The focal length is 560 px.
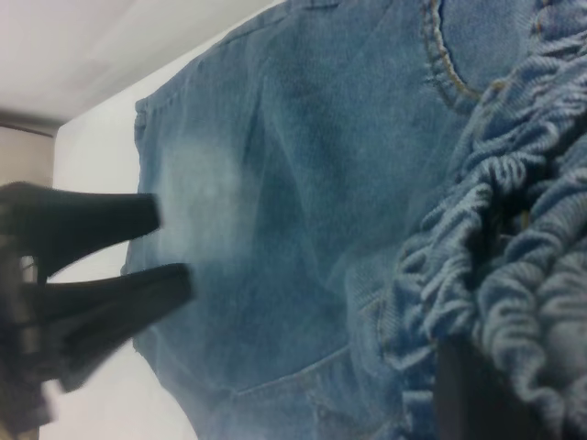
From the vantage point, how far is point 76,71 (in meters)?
0.73

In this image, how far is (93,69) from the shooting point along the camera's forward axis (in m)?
0.71

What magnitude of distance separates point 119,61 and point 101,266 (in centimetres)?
25.1

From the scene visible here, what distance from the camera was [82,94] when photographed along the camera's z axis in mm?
810

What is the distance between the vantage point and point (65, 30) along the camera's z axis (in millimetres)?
609

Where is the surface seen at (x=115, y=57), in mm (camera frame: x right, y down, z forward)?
(-208, -202, 675)

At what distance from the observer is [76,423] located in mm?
694

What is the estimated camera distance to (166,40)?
0.62m

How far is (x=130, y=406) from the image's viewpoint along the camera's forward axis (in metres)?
0.55

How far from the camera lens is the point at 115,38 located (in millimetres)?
622

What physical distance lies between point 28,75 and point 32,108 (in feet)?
0.49

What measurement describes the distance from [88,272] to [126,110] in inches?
8.01

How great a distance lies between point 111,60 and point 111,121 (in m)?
0.07

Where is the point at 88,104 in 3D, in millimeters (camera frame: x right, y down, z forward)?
(-304, -183, 853)

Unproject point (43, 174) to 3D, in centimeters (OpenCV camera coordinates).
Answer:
(-42.0, -8.7, 96.6)

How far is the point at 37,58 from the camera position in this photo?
2.248 feet
